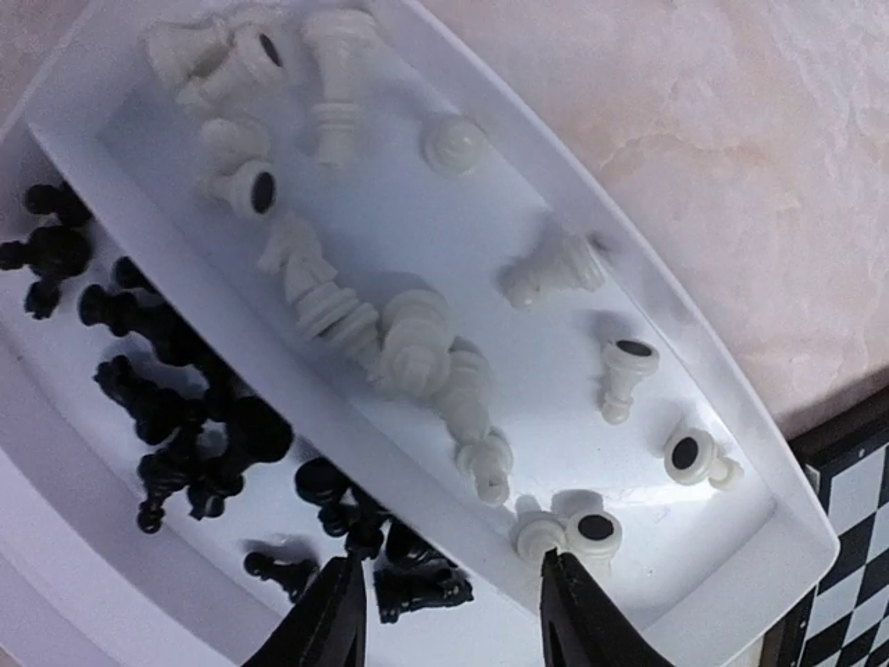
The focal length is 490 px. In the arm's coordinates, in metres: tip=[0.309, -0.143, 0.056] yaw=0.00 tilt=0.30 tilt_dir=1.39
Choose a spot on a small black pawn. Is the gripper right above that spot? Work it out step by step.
Small black pawn: pixel (403, 594)
Where the gripper would land: (443, 498)
Offset right in the picture: about -0.013 m
Offset up in the picture: about -0.037 m
Picture right, in the arm's axes = (cos(yaw), sin(yaw)) = (cos(0.00), sin(0.00)) = (1.000, 0.000)
Picture up, in the arm's axes = (-sin(yaw), cos(yaw)) = (0.000, 1.000)
Move = offset right * picture right + offset up * picture up = -0.013 * (1.000, 0.000) + (-0.037) * (0.000, 1.000) = (-0.013, -0.037) m
Goal = tip + move = (0.309, -0.143) + (-0.013, -0.037) = (0.296, -0.180) m
Distance to move = sqrt((-0.013)^2 + (-0.037)^2) = 0.039 m
Lined up (within 0.02 m)? 0.039 >= 0.02, so no
